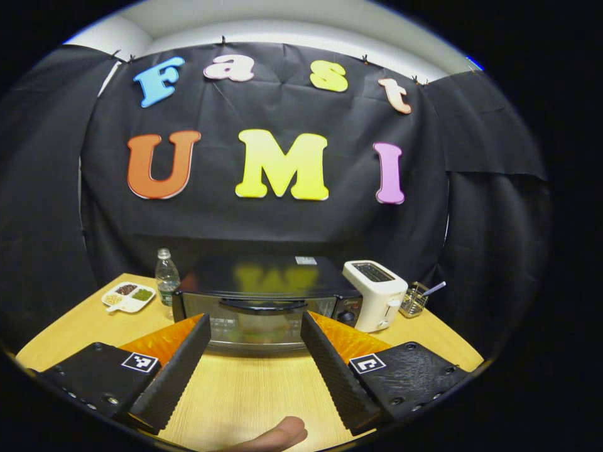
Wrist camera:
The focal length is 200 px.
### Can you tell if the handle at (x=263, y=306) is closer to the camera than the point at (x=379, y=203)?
yes

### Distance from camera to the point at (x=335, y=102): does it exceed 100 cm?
no

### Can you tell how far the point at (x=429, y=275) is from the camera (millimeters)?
801 mm

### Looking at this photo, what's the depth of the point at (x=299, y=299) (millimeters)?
284 mm

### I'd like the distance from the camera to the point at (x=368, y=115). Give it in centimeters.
71.7 cm

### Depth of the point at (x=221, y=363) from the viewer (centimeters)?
27.9 cm

